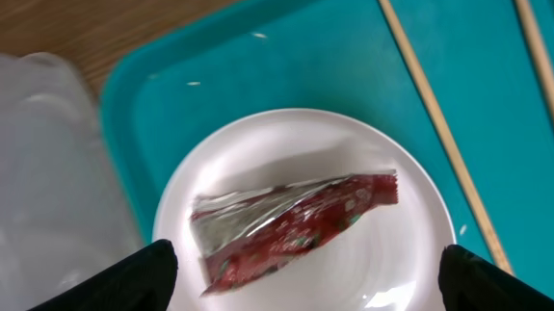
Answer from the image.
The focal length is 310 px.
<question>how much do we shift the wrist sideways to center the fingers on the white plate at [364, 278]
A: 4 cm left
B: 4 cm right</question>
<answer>B: 4 cm right</answer>
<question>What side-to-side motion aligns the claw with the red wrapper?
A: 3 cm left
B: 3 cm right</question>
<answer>A: 3 cm left</answer>
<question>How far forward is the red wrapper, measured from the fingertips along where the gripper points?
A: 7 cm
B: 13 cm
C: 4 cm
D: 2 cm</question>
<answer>A: 7 cm</answer>
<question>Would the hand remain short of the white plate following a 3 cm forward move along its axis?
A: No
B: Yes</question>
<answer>B: Yes</answer>
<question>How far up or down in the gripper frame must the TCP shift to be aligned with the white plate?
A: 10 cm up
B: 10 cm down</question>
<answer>B: 10 cm down</answer>
